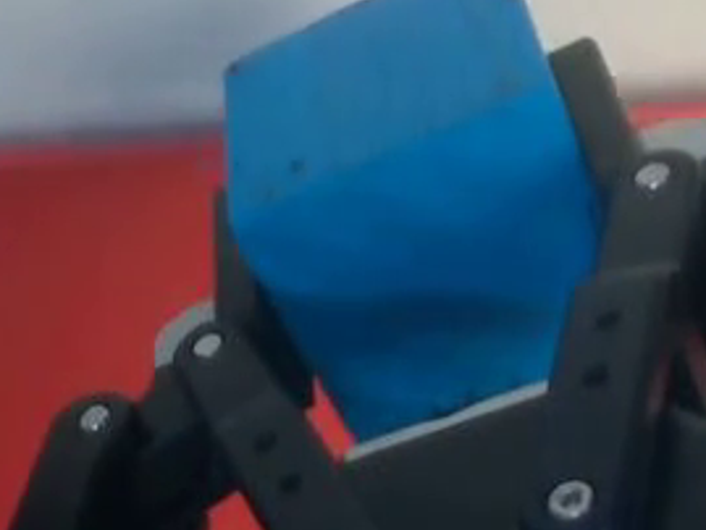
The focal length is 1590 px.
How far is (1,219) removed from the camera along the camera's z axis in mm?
359

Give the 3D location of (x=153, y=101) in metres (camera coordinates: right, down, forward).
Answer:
(-0.044, -0.036, 0.353)

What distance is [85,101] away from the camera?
0.351 metres

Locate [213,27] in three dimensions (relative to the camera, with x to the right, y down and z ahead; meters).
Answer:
(-0.030, -0.050, 0.344)

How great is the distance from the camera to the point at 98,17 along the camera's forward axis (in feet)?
1.119

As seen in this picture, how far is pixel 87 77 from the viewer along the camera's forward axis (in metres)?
0.348

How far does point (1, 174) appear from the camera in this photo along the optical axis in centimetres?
34.9

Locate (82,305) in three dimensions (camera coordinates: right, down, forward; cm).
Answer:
(-6.4, 0.9, 37.5)

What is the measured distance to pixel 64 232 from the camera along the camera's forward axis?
0.363 metres

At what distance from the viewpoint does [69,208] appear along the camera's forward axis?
1.181 ft

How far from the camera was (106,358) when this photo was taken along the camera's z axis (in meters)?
0.384

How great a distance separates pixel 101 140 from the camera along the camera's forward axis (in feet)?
1.170
